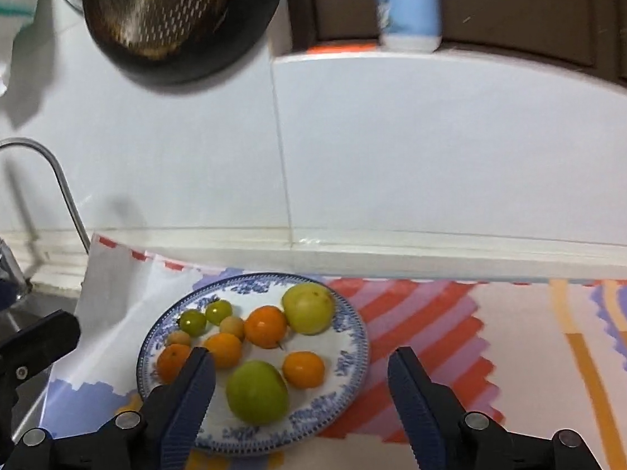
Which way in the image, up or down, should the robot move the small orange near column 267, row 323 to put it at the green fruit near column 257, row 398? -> down
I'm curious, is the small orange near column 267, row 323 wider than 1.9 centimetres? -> yes
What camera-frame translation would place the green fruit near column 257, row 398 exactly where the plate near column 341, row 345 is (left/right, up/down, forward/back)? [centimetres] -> right 6.7 centimetres; up 2.1 centimetres; forward 7.3 centimetres
